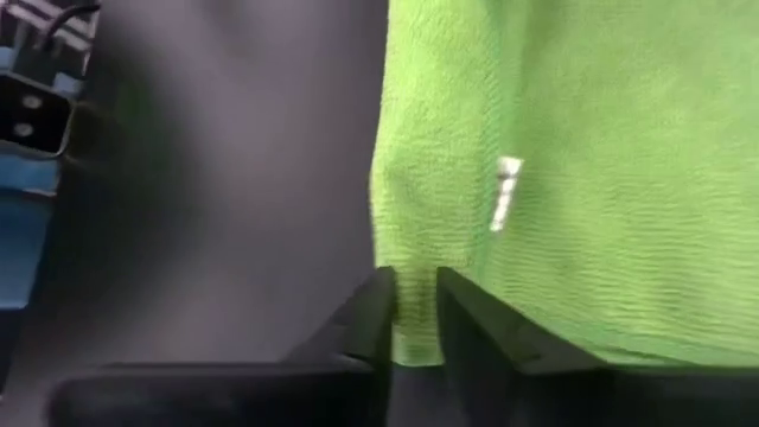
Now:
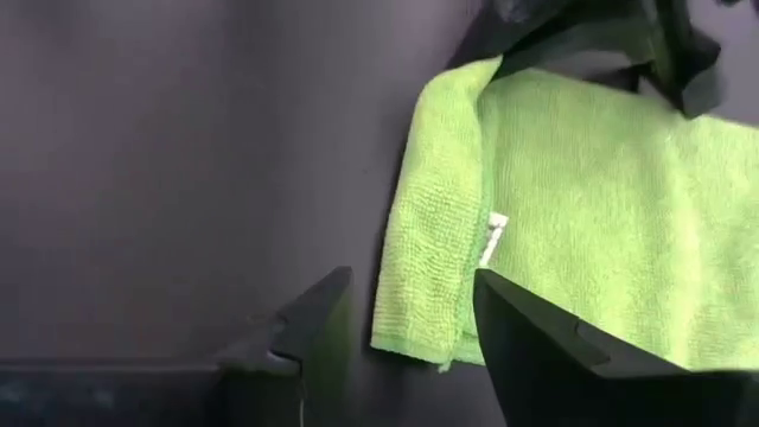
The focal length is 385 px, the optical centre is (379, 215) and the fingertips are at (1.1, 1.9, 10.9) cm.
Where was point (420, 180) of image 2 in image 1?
[399, 139]
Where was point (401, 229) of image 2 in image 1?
[382, 207]
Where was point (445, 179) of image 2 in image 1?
[431, 128]
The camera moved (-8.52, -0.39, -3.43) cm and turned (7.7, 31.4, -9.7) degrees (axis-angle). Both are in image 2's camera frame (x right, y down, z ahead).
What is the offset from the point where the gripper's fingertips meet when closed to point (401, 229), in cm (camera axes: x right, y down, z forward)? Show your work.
Match in image 1: (382, 207)
Lens distortion: small
Without the rotation = (382, 207) rotated by (-7.7, -31.4, 9.7) degrees = (145, 243)
Parallax in x = 145 − 401 = -256 px
Pixels from centre = 145 − 379 = -234 px
Depth = (focal length × move right − pixels from centre × move ahead) / parallax = (385 × (-8.52) − (-234) × (-3.43)) / (-256) = (-3280.2 − 802.62) / (-256) = -4082.82 / (-256) = 15.9 cm
Right of the camera = (x − centre x) × depth / focal length = (401 − 379) × 15.9 / 385 = 0.9 cm
Down from the camera = (y − centre y) × depth / focal length = (229 − 215) × 15.9 / 385 = 0.6 cm
Offset = (right, down, depth) − fingertips = (0.9, 0.6, 15.9) − (1.1, 1.9, 10.9) = (-0.2, -1.3, 5.0) cm
If I closed now, would that point be between the fingertips? no
